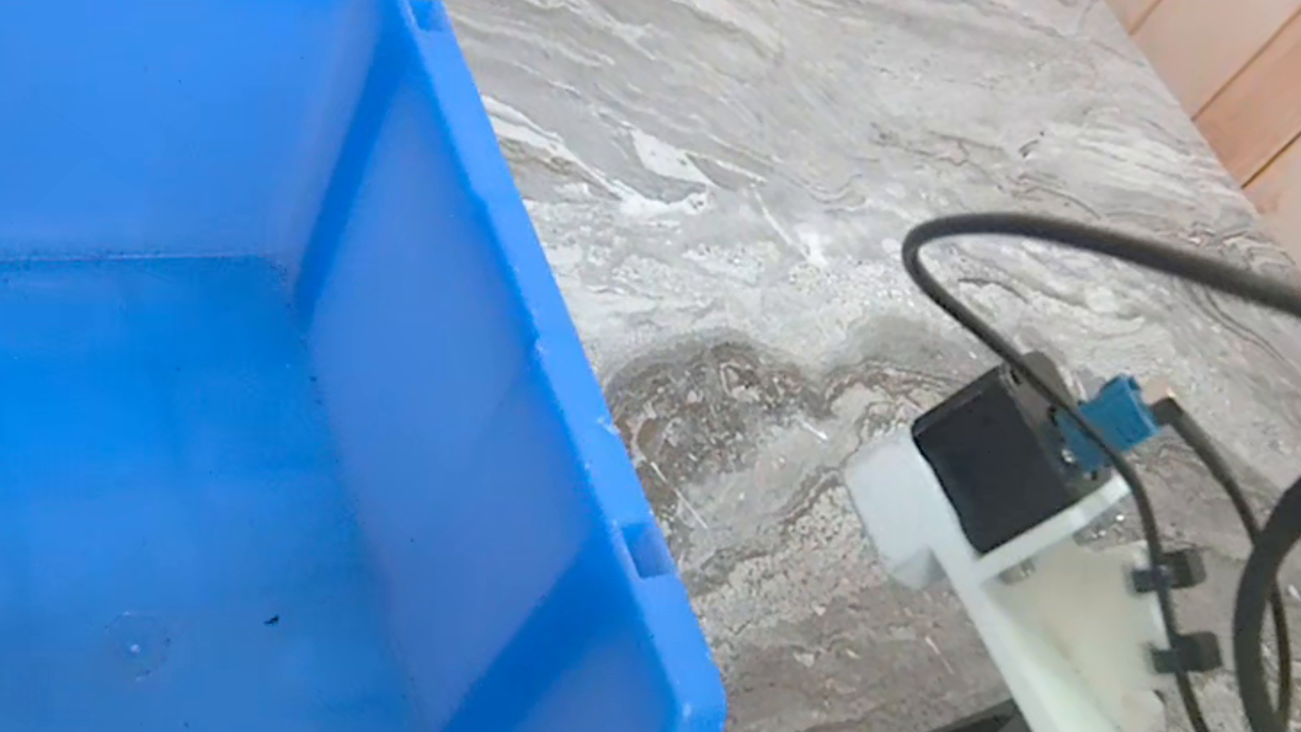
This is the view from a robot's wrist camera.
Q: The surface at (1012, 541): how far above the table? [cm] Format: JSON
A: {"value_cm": 13.0}
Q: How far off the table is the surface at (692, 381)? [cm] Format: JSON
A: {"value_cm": 0.0}
